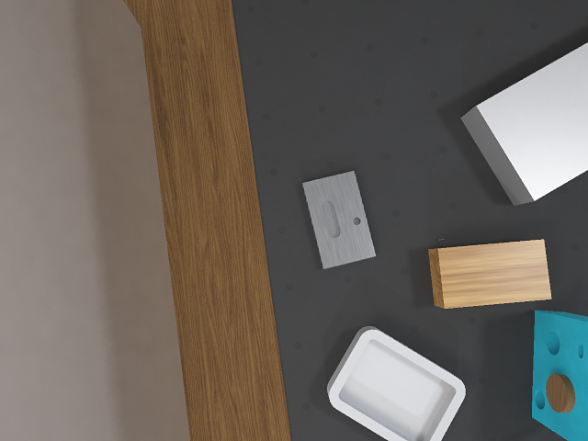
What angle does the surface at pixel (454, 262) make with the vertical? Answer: Roughly 90°.
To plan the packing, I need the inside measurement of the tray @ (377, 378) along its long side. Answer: Roughly 0.09 m.
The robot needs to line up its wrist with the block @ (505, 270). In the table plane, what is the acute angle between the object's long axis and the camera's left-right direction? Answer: Roughly 5°.
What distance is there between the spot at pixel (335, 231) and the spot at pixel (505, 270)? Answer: Roughly 0.16 m.
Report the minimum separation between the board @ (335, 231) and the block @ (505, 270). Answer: Roughly 0.05 m.
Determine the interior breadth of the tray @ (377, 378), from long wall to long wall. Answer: Roughly 0.06 m.
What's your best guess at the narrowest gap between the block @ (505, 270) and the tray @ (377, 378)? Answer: Roughly 0.05 m.
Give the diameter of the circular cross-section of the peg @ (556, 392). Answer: Roughly 0.03 m.
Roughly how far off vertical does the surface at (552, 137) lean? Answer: Roughly 90°.
